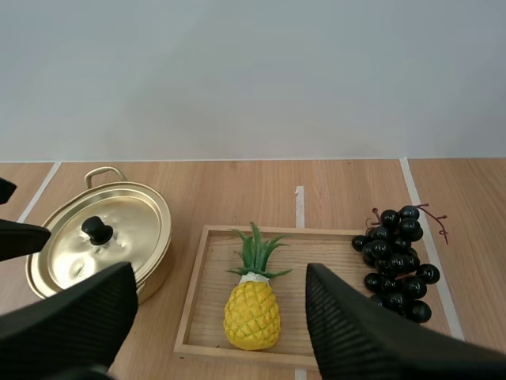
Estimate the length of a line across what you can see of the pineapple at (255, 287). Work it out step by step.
Actual span: about 11.1 cm
Edges: (246, 349), (263, 242)
Apparent span = sqrt((263 - 246)^2 + (349 - 242)^2) = 108 px
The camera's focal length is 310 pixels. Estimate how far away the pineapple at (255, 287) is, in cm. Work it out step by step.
Distance from the camera = focal length * actual span / apparent span = 310 * 11.1 / 108 = 31.9 cm
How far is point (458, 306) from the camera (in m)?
0.34
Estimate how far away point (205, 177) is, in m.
0.51
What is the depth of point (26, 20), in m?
0.37
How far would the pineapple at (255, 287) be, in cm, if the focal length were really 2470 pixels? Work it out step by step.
Distance from the camera = focal length * actual span / apparent span = 2470 * 11.1 / 108 = 253.9 cm
